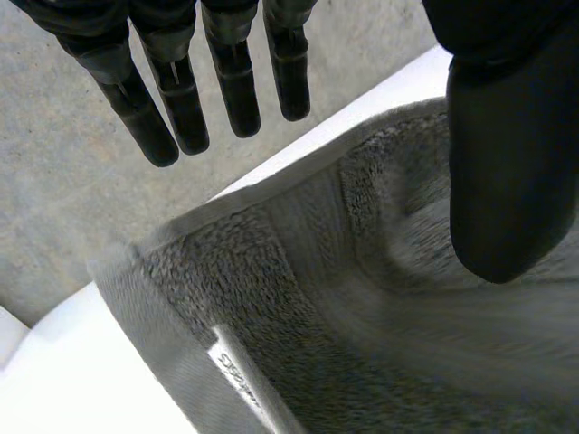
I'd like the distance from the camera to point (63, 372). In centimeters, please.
32.8 cm
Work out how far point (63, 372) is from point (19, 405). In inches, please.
1.9 in
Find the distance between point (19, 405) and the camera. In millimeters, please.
326 mm
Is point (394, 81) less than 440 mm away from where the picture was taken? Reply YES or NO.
NO
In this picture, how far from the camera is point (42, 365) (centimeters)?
37.4 cm
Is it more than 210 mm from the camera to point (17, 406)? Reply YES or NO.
YES
